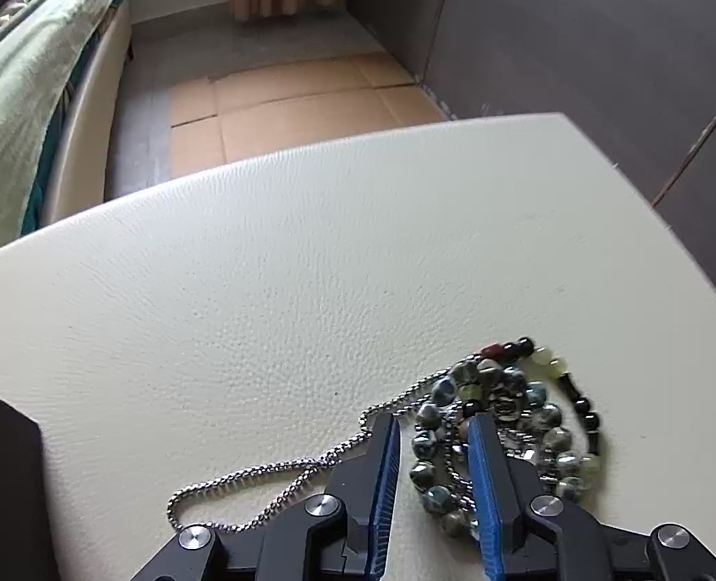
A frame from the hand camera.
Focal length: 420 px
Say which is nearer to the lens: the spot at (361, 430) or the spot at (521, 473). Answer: The spot at (521, 473).
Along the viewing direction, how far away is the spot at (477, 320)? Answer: Roughly 0.161m.
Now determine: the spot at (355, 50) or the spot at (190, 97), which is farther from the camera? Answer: The spot at (355, 50).
